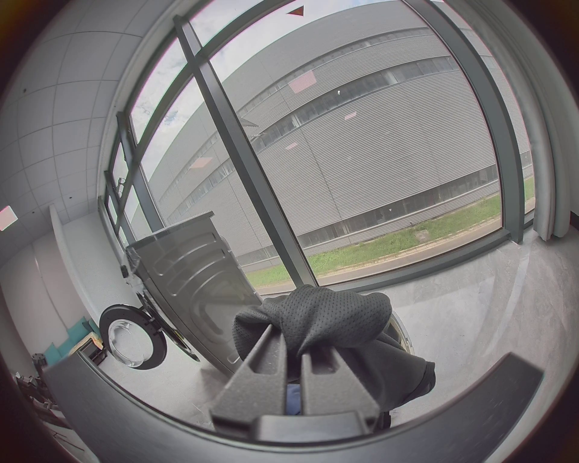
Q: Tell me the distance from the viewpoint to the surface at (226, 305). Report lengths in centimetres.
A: ~60.0 centimetres
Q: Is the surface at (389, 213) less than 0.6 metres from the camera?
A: No
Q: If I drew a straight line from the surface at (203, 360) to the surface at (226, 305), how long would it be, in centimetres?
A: ~26.1 centimetres
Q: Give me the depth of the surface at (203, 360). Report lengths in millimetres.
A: ~468 millimetres
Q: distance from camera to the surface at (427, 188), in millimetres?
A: ~669 millimetres
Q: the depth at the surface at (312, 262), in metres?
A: ~1.079 metres
